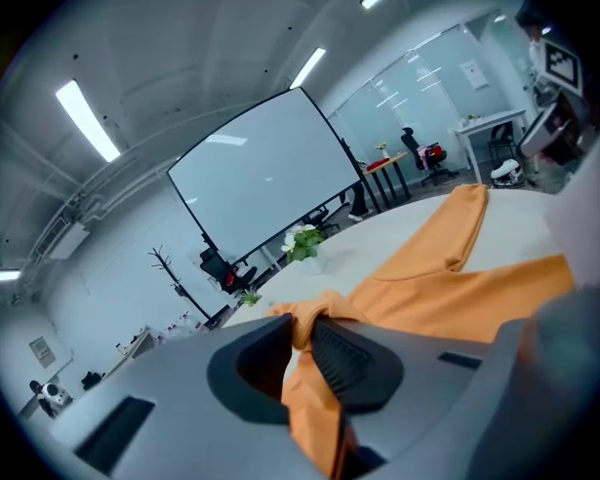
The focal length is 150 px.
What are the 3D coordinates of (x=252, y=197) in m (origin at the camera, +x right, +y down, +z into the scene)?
(-0.322, -0.288, 0.945)

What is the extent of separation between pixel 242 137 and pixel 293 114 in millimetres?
390

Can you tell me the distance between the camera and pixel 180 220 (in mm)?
2241

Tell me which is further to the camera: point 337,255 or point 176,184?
point 176,184

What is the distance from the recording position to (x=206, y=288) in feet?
7.595

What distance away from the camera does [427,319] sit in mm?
140

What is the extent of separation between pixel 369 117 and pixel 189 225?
4.199 metres

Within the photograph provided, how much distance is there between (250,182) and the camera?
3.027 feet

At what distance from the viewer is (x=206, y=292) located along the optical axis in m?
2.309

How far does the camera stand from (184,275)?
2167mm

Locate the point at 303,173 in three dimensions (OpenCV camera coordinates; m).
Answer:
(0.027, -0.460, 0.959)

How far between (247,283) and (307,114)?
2176 mm

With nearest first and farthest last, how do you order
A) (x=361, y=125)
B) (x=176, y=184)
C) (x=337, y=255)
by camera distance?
(x=337, y=255) → (x=176, y=184) → (x=361, y=125)

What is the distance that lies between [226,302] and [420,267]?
2995mm

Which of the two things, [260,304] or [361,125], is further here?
[361,125]

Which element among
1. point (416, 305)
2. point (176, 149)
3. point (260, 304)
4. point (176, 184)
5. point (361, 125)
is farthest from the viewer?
point (361, 125)

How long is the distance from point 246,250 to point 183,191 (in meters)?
0.627

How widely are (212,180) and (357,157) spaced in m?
3.436

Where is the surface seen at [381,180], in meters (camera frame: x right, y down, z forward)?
(1.823, -1.322, 2.913)

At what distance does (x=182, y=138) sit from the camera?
7.078ft

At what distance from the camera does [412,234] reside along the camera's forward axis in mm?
311

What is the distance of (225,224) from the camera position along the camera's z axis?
953 mm

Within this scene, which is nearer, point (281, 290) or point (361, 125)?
point (281, 290)
